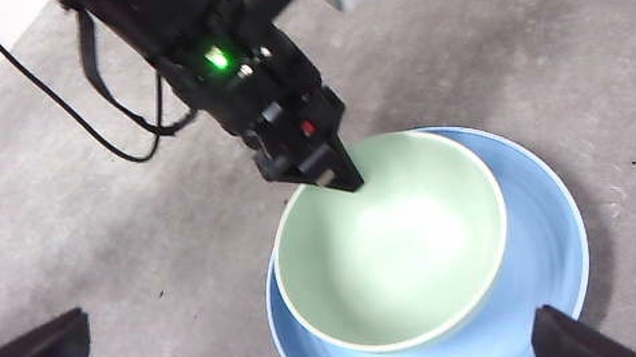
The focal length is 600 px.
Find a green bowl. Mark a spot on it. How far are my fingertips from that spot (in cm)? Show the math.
Where the fingertips would meet: pixel (315, 326), depth ≈ 12.3 cm
Green bowl: pixel (384, 264), depth ≈ 38.4 cm
Forward = object depth - fingertip depth = 38.4 - 12.3 = 26.1 cm
Right of the fingertips ≈ 4.6 cm
Down from the fingertips ≈ 2.3 cm
Total distance = sqrt(forward^2 + right^2 + down^2) = sqrt(26.1^2 + 4.6^2 + 2.3^2) = 26.6 cm
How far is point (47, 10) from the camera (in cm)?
84.2
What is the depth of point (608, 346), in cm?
10.1
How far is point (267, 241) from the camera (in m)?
0.455
